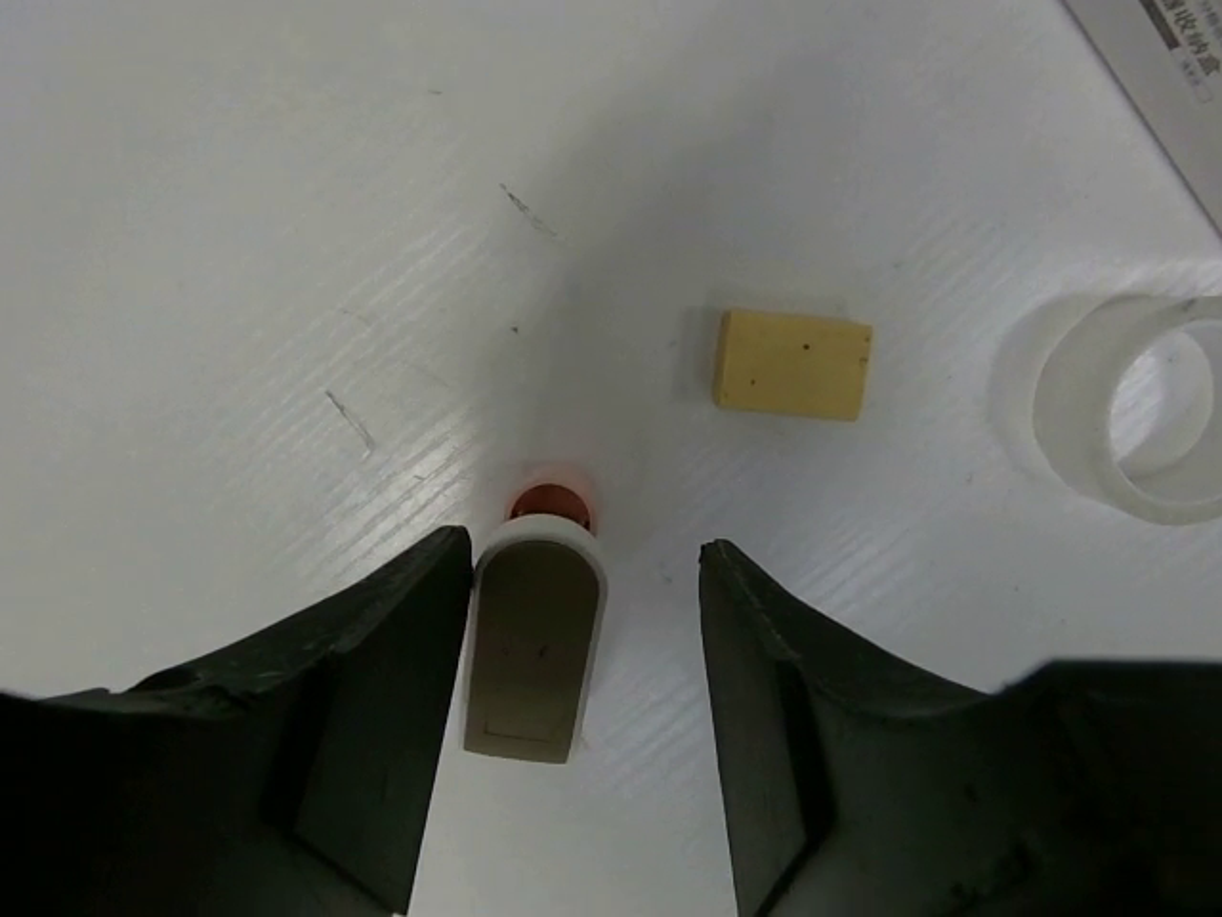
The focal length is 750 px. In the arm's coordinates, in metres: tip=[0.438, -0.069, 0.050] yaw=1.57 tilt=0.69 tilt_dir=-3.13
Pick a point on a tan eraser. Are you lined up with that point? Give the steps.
Tan eraser: pixel (793, 363)
Where the gripper would land if lowered straight down: (580, 549)
Offset right in the picture ≈ 0.046 m
Offset up in the picture ≈ 0.035 m
Picture right, in the arm's axes = (cos(yaw), sin(yaw)) = (cos(1.57), sin(1.57)) = (0.001, 1.000)
Picture up, in the arm's axes = (-sin(yaw), cos(yaw)) = (-1.000, 0.001)
Move = offset right * picture right + offset up * picture up = 0.046 * (0.001, 1.000) + 0.035 * (-1.000, 0.001) = (-0.035, 0.046) m
Target = tip + move = (0.438, -0.069) + (-0.035, 0.046) = (0.403, -0.023) m
Length of the move = sqrt((-0.035)^2 + 0.046^2) = 0.058 m
Lined up (within 0.02 m)? 0.058 >= 0.02, so no
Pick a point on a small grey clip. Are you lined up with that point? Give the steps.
Small grey clip: pixel (537, 646)
Where the gripper would land if lowered straight down: (580, 549)
Offset right in the picture ≈ -0.009 m
Offset up in the picture ≈ -0.022 m
Picture right, in the arm's axes = (cos(yaw), sin(yaw)) = (cos(1.57), sin(1.57)) = (0.001, 1.000)
Picture up, in the arm's axes = (-sin(yaw), cos(yaw)) = (-1.000, 0.001)
Move = offset right * picture right + offset up * picture up = -0.009 * (0.001, 1.000) + (-0.022) * (-1.000, 0.001) = (0.022, -0.009) m
Target = tip + move = (0.438, -0.069) + (0.022, -0.009) = (0.460, -0.078) m
Length of the move = sqrt(0.022^2 + (-0.009)^2) = 0.024 m
Lined up (within 0.02 m)? 0.024 >= 0.02, so no
